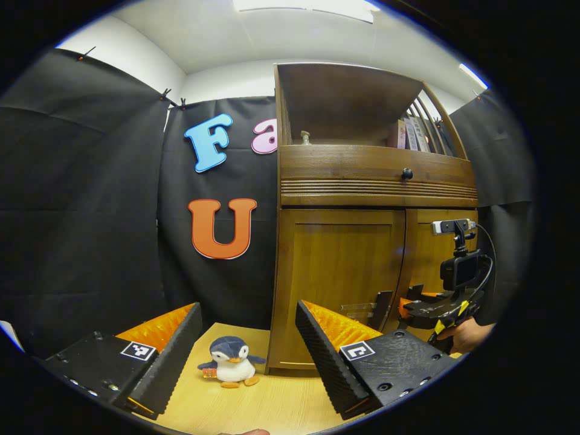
Query: Point (x=345, y=287) and point (x=257, y=96): which one is nearer to the camera? Answer in a sentence.
Result: For point (x=345, y=287) versus point (x=257, y=96), closer to the camera is point (x=345, y=287).
Query: Let me know the depth of point (x=122, y=310). Answer in a sentence.
Result: Point (x=122, y=310) has a depth from the camera of 17.1 inches.
Query: how far between point (x=122, y=310) and point (x=293, y=202)
Answer in a sentence.
Result: The 3D distance between point (x=122, y=310) and point (x=293, y=202) comes to 29.6 inches.
